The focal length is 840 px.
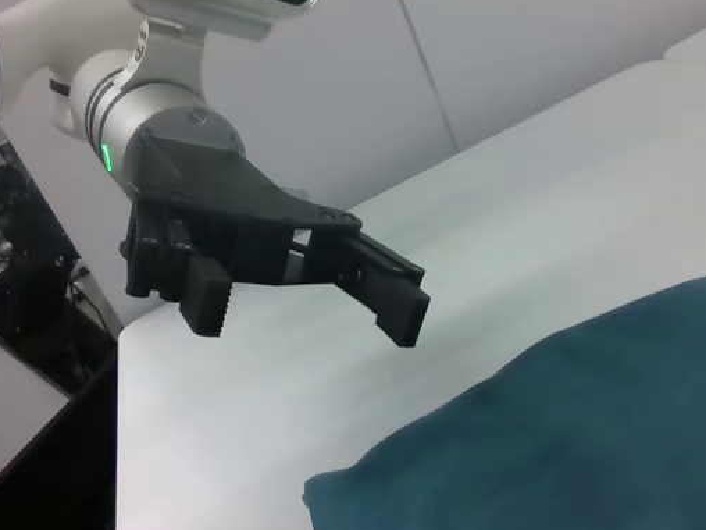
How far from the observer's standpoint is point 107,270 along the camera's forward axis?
2.666 ft

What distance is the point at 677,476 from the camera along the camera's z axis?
31.4cm

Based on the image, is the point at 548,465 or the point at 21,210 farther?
the point at 21,210

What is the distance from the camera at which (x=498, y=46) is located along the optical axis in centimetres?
88.0

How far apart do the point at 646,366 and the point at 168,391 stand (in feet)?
1.227

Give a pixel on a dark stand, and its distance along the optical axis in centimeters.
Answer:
(21, 246), 161.5 centimeters

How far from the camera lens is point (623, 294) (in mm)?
472

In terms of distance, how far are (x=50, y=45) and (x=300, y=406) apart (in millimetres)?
255

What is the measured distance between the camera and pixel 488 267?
1.896ft

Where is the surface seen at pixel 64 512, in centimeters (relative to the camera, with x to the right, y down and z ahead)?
(-25.2, 21.6, 73.7)

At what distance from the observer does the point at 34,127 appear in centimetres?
76.2

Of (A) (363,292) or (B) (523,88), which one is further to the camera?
(B) (523,88)

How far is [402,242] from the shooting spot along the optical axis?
68.7 cm

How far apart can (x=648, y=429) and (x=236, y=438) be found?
0.876 ft

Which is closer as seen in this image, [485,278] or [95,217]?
[485,278]

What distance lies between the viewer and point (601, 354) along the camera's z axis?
384mm

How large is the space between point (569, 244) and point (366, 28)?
38.1 cm

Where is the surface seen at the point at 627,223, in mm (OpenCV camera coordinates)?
(177, -27, 547)
